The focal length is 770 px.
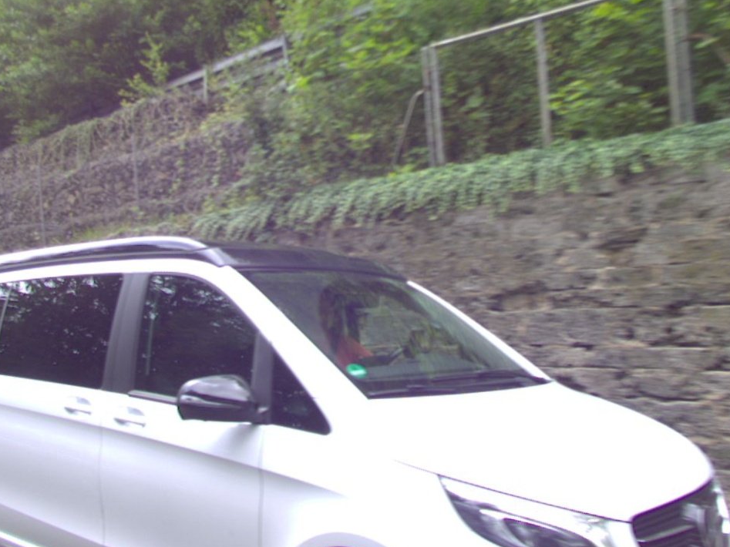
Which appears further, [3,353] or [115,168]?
[115,168]

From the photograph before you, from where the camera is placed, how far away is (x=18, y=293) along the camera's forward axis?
4447 millimetres

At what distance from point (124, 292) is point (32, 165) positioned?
12.4m

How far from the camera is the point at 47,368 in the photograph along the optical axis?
3967 millimetres

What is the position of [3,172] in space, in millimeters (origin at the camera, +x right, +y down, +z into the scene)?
(-7947, -2136, 16512)

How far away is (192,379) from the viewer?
12.6 feet

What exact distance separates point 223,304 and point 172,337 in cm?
56

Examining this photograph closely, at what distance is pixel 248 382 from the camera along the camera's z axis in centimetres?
394

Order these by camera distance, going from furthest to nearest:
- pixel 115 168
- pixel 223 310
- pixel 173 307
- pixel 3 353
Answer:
pixel 115 168 → pixel 173 307 → pixel 223 310 → pixel 3 353

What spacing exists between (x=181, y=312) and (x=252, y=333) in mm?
1026

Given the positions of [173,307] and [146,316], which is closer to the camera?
[146,316]

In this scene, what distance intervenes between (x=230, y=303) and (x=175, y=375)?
4.97 feet

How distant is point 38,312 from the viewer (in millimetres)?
4136

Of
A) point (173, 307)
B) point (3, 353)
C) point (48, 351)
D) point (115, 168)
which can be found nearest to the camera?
point (48, 351)

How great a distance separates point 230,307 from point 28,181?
11922 mm

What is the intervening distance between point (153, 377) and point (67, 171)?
40.1 feet

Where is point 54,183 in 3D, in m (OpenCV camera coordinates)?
(-5.83, -1.61, 14.14)

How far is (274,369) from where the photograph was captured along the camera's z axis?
4323 mm

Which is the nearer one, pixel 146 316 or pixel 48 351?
pixel 48 351

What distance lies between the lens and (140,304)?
537 centimetres

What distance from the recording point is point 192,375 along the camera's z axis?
3.85 m

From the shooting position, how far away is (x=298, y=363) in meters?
4.85

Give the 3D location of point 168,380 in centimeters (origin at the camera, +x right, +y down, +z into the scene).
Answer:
(-99, 52, 376)
